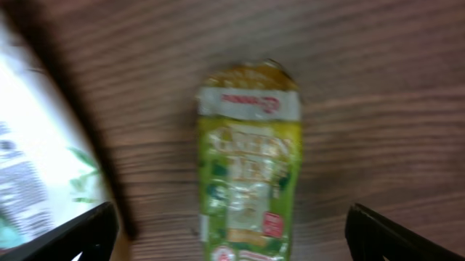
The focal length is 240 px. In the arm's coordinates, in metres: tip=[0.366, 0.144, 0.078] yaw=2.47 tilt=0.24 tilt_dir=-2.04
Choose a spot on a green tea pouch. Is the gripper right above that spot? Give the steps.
Green tea pouch: pixel (249, 104)
Where the gripper would land: (233, 178)
Gap right in the picture: about 0.008 m
Gap up in the picture: about 0.041 m
Picture right, in the arm's axes = (cos(yaw), sin(yaw)) = (cos(2.47), sin(2.47)) = (-0.783, 0.622)
Picture up, in the arm's axes = (-sin(yaw), cos(yaw)) = (-0.622, -0.783)
Move = gap right * picture right + gap up * picture up = 0.008 * (-0.783, 0.622) + 0.041 * (-0.622, -0.783) = (-0.032, -0.027) m
New position = tip + move = (0.366, 0.144) + (-0.032, -0.027) = (0.334, 0.117) m
Distance to move = sqrt((-0.032)^2 + (-0.027)^2) = 0.042 m
Lined up (within 0.02 m)? 0.042 >= 0.02, so no
